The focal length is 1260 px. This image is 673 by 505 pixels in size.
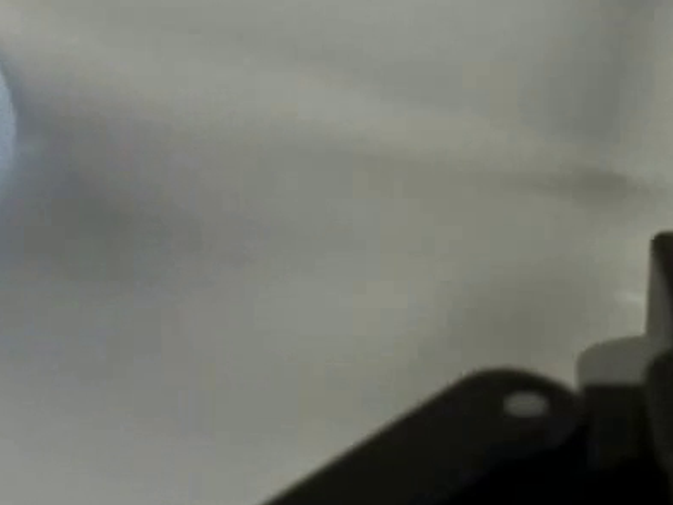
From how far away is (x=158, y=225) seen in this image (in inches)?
8.36

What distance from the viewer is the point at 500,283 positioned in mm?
211

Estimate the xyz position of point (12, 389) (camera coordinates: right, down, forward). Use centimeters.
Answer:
(-6.1, 2.6, 25.4)

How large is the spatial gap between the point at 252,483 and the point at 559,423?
0.520 ft

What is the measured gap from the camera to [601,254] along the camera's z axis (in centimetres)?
20.2

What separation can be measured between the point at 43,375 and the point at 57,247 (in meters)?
0.04

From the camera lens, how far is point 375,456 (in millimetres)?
113

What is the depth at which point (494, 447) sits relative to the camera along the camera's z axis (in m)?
0.11

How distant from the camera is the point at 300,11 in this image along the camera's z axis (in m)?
0.17

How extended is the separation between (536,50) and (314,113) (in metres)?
0.04

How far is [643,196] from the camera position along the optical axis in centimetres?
19.1

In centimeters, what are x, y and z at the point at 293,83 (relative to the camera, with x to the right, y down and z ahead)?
(-0.6, -2.5, 18.5)

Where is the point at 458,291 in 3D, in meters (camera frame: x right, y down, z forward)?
(0.021, 0.007, 0.214)

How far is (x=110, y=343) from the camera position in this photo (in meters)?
0.24

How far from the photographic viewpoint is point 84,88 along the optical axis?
0.19m

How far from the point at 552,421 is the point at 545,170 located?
0.08 meters
